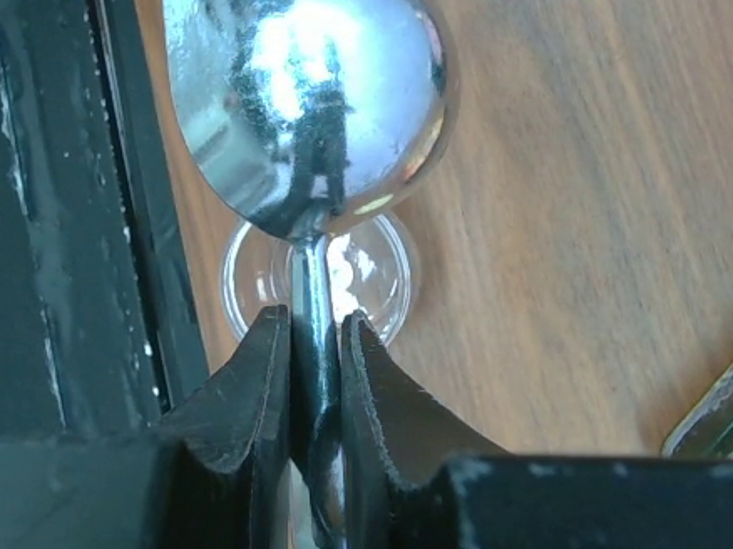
Operator: Need depth of the point at (601,136) from the camera. Report lengths in cm. Number only.
Robot: 31.2
Operator: What's the straight distance from the point at (601,136) over to the point at (315,14)? Report lengths in cm. Number only.
Robot: 23.4
Operator: What's nearer the camera in this picture, the point at (576,226) or the point at (141,546)?
Robot: point at (141,546)
Operator: Which of the point at (315,14) and the point at (29,273) is at the front, depth-wise?
Robot: point at (315,14)
Operator: Which is further into the scene, the point at (442,128) or the point at (134,374)?
Robot: point at (134,374)
Operator: Not the pixel distance, the real one: how far is the point at (576,226) from the point at (141,546)? Report lengths in cm. Number only.
Robot: 30.8
